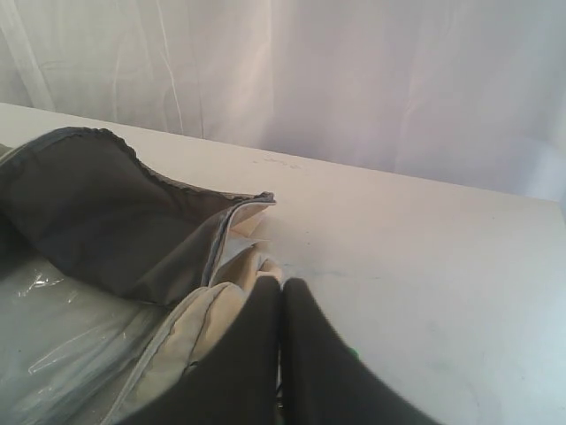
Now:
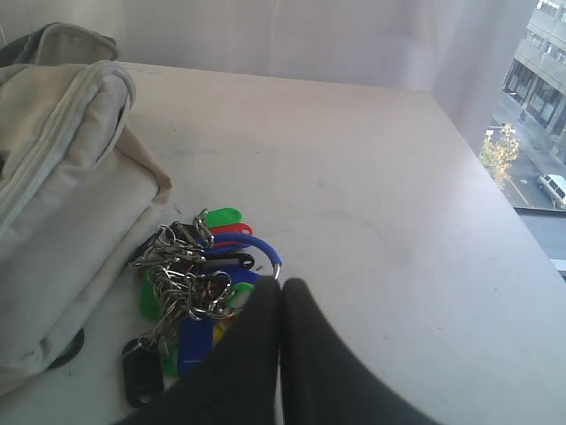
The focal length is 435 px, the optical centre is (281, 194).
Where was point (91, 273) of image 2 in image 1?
hidden
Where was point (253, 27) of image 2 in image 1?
[386, 125]
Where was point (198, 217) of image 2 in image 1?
hidden
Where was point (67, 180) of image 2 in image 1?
hidden
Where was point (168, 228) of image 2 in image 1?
hidden
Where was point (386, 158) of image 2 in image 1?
[497, 301]
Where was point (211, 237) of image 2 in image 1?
hidden
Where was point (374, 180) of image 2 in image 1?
[481, 328]
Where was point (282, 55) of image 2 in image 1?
[411, 148]
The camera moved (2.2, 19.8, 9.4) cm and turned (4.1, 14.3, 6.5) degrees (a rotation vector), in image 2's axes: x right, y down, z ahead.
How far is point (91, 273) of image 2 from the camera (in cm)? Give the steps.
Same point in image 1: hidden, so can't triangulate
Depth ≈ 30.6 cm
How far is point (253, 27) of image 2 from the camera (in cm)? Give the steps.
Same point in image 1: (386, 125)
Lens distortion: small
Without the rotation = (386, 125) rotated by (-4.1, -14.3, -6.5) degrees = (269, 153)
Parallax in y = 153 − 27 = 126 px
Pixels from centre = 153 − 194 = -41 px
Depth = (focal length × move down − pixels from centre × move ahead) / parallax = (435 × 19.8 − (-41) × 9.4) / 126 = (8613 − (-385.4)) / 126 = 8998.4 / 126 = 71.4 cm
